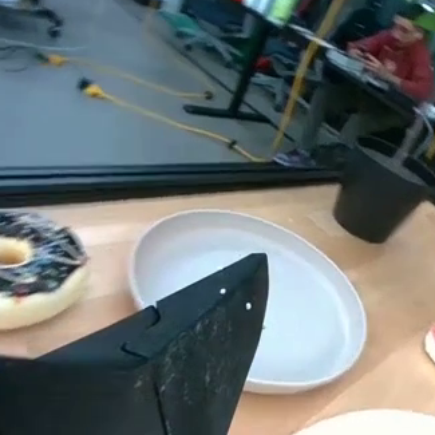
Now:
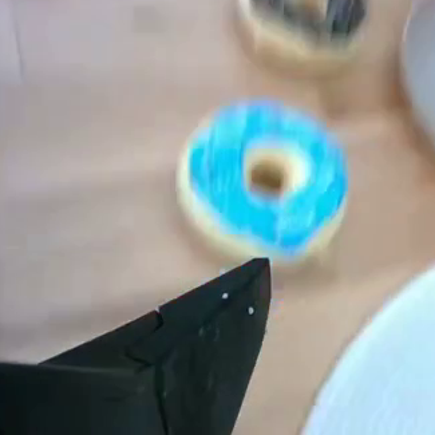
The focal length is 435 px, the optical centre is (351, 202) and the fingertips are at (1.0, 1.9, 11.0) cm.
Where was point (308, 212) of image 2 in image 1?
out of view
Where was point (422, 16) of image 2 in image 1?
[148, 244]
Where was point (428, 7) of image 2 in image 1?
[153, 236]
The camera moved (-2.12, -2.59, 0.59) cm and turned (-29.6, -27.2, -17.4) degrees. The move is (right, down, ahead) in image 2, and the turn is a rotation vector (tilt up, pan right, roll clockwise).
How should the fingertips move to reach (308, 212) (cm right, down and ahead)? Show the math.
Match in image 1: out of view, so can't triangulate
Depth ≈ 20.0 cm
Right of the camera = (x − centre x) × depth ÷ focal length = (308 − 351) × 20.0 ÷ 435 = -2.0 cm
Down from the camera = (y − centre y) × depth ÷ focal length = (212 − 202) × 20.0 ÷ 435 = 0.5 cm
Offset = (right, down, depth) − fingertips = (-2.0, 0.5, 20.0) − (1.0, 1.9, 11.0) = (-3.0, -1.4, 9.0) cm
Between the fingers? no
